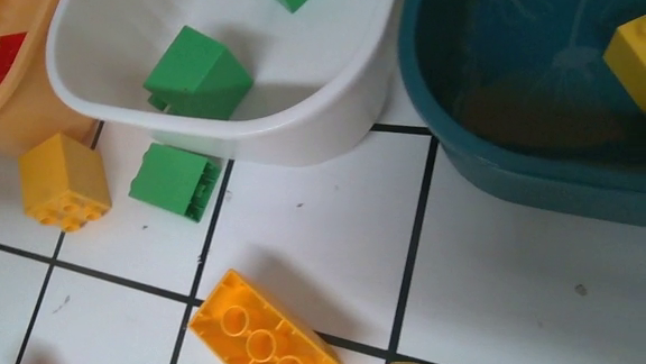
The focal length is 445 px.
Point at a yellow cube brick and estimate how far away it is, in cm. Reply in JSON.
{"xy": [63, 182], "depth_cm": 22.8}
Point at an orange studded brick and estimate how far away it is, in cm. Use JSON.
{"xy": [265, 347], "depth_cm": 18.1}
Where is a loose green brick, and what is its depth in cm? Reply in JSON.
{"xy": [175, 180], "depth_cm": 22.3}
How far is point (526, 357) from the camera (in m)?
0.164
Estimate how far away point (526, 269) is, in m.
0.171
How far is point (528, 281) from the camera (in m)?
0.170
